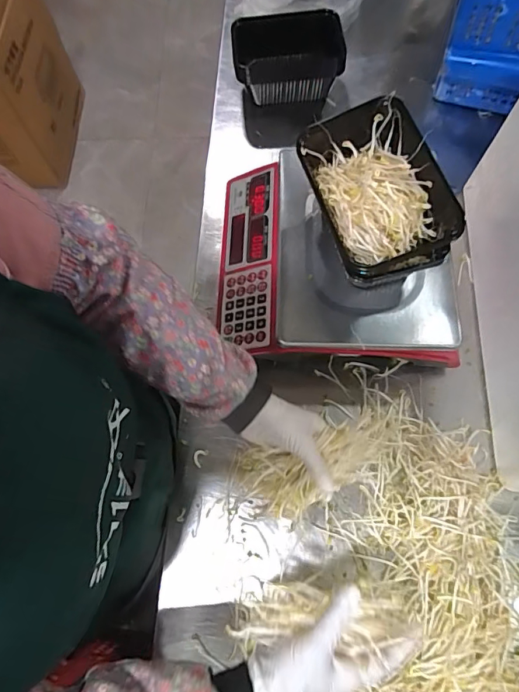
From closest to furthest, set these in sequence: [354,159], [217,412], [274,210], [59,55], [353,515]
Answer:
[217,412]
[354,159]
[353,515]
[274,210]
[59,55]

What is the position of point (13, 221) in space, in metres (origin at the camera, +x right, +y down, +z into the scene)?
(-0.165, -0.083, 0.292)

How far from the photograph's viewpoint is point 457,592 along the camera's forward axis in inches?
19.81

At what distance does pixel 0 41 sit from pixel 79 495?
1525 mm

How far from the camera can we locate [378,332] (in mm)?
534

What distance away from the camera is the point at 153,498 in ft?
1.541

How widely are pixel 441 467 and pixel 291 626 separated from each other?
27.5cm

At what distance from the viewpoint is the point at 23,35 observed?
4.481 feet

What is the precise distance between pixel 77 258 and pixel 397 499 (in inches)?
18.32

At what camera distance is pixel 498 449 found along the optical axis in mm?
568

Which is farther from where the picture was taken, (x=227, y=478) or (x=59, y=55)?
(x=59, y=55)

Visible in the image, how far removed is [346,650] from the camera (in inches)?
15.31

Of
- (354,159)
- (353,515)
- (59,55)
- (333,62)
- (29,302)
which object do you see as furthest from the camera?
(59,55)

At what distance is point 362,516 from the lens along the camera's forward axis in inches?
21.84

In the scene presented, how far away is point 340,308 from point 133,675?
0.419 meters

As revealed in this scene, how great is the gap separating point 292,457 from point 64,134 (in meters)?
1.668

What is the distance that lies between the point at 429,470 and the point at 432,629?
173 mm

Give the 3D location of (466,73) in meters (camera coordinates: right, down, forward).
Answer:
(0.336, -0.441, 0.716)

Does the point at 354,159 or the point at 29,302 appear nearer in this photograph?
the point at 29,302

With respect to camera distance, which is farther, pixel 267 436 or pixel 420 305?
pixel 420 305

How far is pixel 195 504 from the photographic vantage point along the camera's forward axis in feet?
1.863

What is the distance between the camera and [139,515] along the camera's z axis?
1.469 ft

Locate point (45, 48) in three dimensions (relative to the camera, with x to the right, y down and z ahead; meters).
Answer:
(-0.739, -1.029, 1.506)
